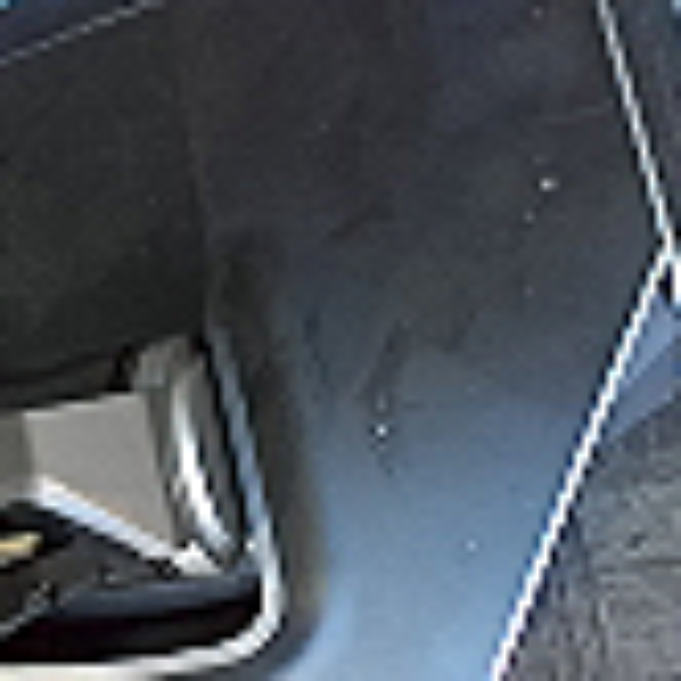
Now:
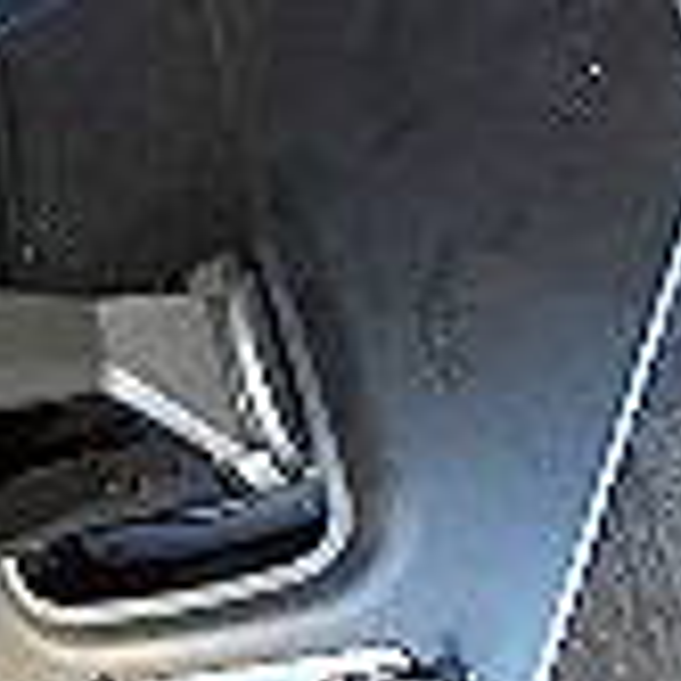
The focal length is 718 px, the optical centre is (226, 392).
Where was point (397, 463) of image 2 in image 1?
[333, 554]
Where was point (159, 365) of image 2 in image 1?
[91, 471]
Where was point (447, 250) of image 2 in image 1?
[395, 345]
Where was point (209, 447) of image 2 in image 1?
[136, 545]
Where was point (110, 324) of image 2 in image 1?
[39, 431]
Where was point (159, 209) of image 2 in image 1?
[122, 270]
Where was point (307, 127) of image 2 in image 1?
[269, 208]
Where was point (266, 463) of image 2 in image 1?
[200, 555]
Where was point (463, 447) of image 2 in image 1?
[398, 540]
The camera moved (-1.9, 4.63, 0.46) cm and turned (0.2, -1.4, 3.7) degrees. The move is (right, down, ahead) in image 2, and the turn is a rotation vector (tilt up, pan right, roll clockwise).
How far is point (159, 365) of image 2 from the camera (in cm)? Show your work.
In image 1: (91, 471)
Lens distortion: small
Without the rotation = (91, 471) rotated by (-0.2, 1.4, -3.7) degrees = (114, 481)
Parallax in y = 481 - 365 = 116 px
Pixels from centre = 481 - 392 = 89 px
Depth = (focal length * move down - pixels from centre * move ahead) / parallax = (718 * 4.63 - 89 * 0.46) / 116 = (3324.34 - 40.94) / 116 = 3283.4 / 116 = 28.3 cm
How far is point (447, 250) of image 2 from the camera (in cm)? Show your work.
In image 1: (395, 345)
Lens distortion: small
Without the rotation = (395, 345) rotated by (-0.2, 1.4, -3.7) degrees = (410, 336)
Parallax in y = 336 - 250 = 86 px
Pixels from centre = 336 - 392 = -56 px
Depth = (focal length * move down - pixels from centre * move ahead) / parallax = (718 * 4.63 - (-56) * 0.46) / 86 = (3324.34 - (-25.76)) / 86 = 3350.1 / 86 = 39.0 cm
